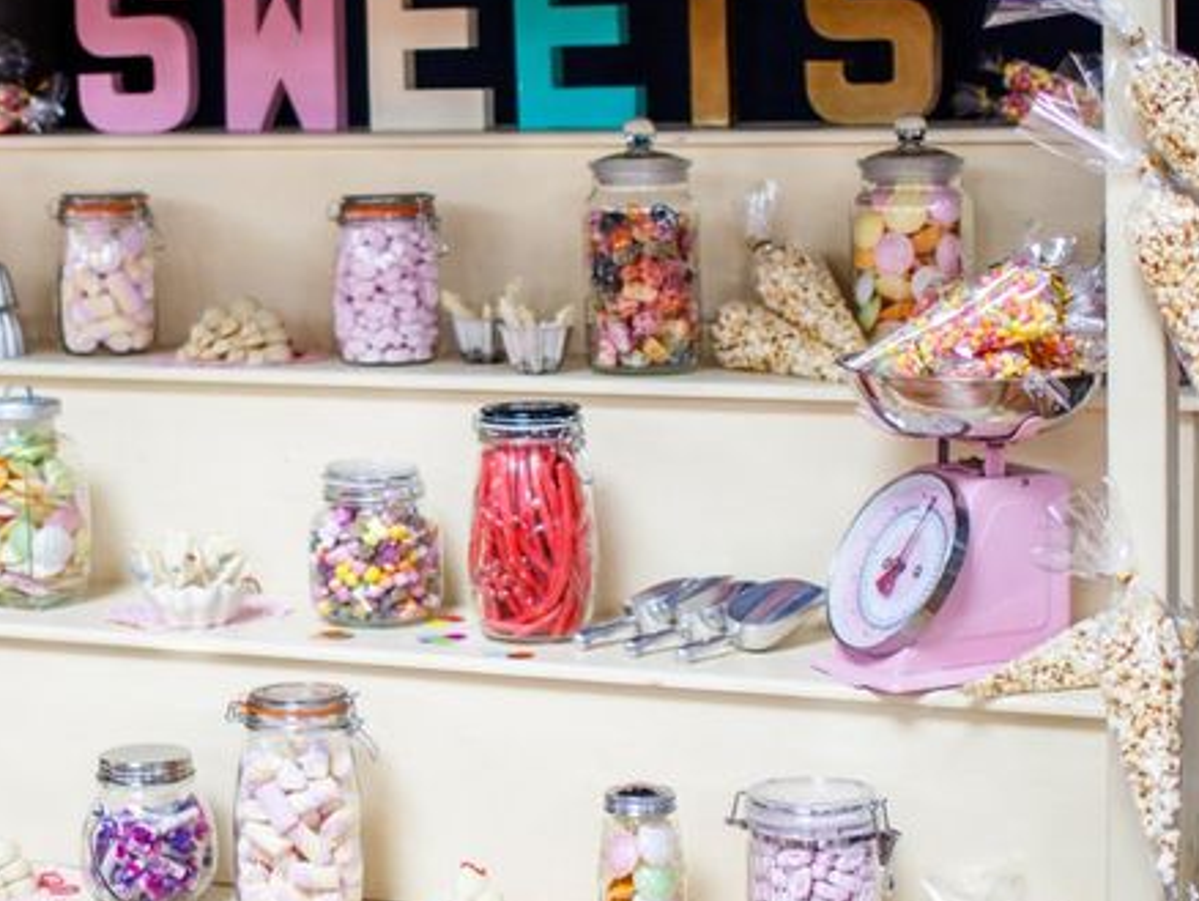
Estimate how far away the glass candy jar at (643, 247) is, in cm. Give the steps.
Edge pixels: (639, 120), (646, 374)
True size ≈ 27.9 cm
Size in the image = √((646 − 639)² + (374 − 120)²) = 254 px
Focal length ≈ 2870 px
Depth = focal length × true size ÷ size in the image = 2870 × 27.9 ÷ 254 = 315.2 cm
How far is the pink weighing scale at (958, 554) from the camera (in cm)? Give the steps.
Edge pixels: (944, 378), (944, 689)
True size ≈ 30.4 cm
Size in the image = 689 − 378 = 311 px
Depth = focal length × true size ÷ size in the image = 2870 × 30.4 ÷ 311 = 280.5 cm
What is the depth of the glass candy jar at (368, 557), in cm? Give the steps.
Edge pixels: (373, 462), (373, 629)
True size ≈ 18.5 cm
Size in the image = 629 − 462 = 167 px
Depth = focal length × true size ÷ size in the image = 2870 × 18.5 ÷ 167 = 317.9 cm
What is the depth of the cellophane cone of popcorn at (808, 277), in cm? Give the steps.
Edge pixels: (747, 196), (850, 356)
True size ≈ 20.6 cm
Size in the image = √((850 − 747)² + (356 − 196)²) = 190 px
Depth = focal length × true size ÷ size in the image = 2870 × 20.6 ÷ 190 = 311.2 cm
